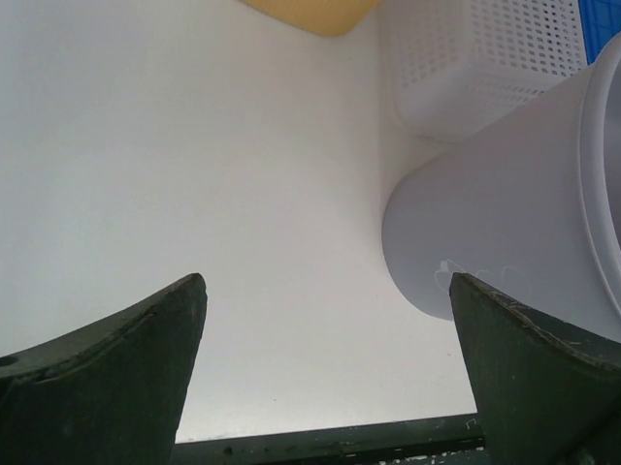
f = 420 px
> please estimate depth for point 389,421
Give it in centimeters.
44.6 centimeters
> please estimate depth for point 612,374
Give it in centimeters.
6.1 centimeters
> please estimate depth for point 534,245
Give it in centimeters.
26.1 centimeters
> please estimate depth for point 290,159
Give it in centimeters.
44.0 centimeters
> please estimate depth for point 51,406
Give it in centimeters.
7.0 centimeters
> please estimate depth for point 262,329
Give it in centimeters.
40.8 centimeters
